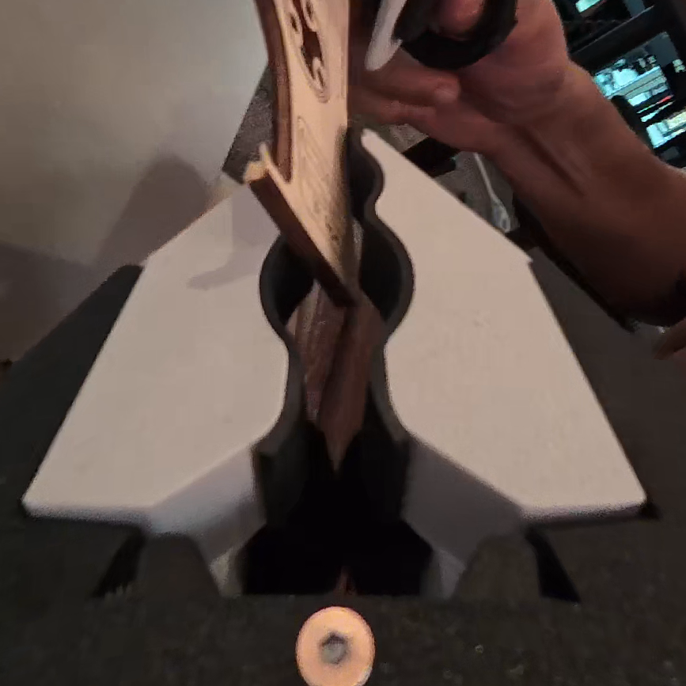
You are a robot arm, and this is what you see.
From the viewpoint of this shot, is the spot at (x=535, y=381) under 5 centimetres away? No.
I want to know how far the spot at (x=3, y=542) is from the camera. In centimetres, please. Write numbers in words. Seven centimetres.
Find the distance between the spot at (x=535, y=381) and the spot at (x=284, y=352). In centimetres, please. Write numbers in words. Three centimetres.
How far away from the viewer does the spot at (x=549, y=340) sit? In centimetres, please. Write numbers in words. Nine centimetres.
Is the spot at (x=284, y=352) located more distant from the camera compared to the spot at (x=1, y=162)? No.
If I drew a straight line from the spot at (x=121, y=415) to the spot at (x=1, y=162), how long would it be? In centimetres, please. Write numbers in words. Fourteen centimetres.
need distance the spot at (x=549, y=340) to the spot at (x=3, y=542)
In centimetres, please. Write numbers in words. Seven centimetres.
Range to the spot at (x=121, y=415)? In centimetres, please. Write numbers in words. Eight centimetres.
